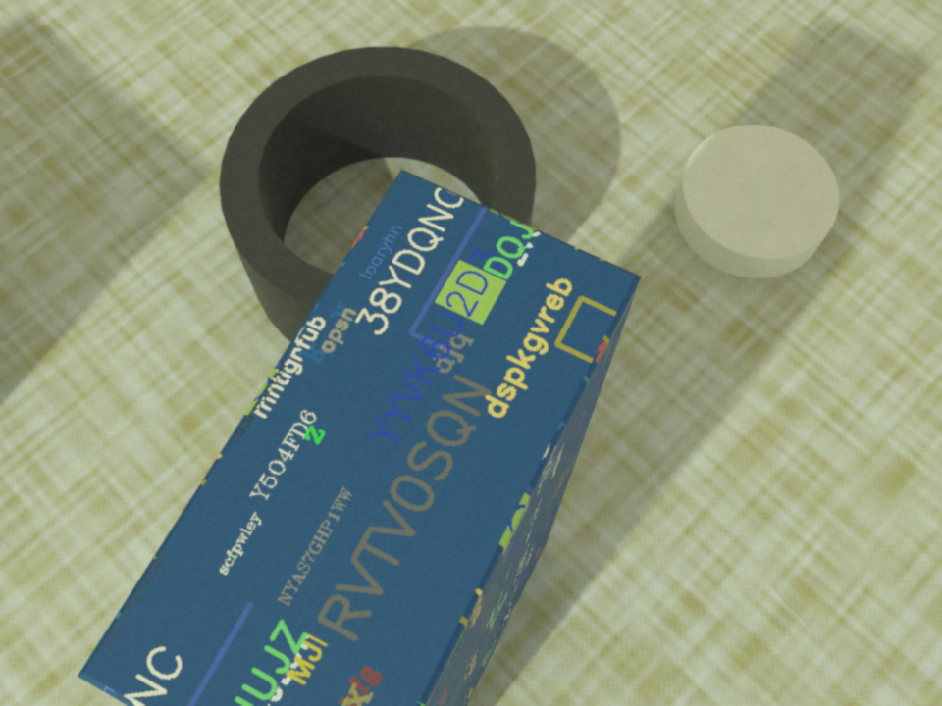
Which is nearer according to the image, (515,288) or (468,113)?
(515,288)

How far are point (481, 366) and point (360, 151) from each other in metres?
0.243

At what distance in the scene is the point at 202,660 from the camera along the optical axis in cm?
12.8

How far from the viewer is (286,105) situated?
329mm

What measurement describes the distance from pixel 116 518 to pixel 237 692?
0.706 ft

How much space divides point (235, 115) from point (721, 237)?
18.8cm

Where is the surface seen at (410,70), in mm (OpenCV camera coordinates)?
(-20, -94, 334)

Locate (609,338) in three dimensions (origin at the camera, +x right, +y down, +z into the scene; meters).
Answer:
(0.020, -0.002, 0.147)

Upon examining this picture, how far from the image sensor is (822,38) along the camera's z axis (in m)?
0.401

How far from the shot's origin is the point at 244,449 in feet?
0.456

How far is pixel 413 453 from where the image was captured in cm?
13.9

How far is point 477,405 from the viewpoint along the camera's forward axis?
14.2cm

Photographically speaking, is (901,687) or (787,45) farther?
(787,45)

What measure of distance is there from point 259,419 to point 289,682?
36 mm

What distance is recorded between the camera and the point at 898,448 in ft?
1.098

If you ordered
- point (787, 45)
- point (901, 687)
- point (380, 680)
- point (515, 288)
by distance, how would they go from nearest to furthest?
point (380, 680), point (515, 288), point (901, 687), point (787, 45)

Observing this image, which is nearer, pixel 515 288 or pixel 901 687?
pixel 515 288

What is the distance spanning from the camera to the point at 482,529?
13.5cm

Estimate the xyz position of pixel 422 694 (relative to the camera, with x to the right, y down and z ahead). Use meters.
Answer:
(-0.006, 0.043, 0.127)

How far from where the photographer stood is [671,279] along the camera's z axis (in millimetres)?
359

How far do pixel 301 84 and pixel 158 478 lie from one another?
13.7 centimetres

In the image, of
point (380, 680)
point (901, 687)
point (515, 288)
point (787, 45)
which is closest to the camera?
point (380, 680)

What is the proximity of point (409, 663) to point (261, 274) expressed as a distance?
0.196 m
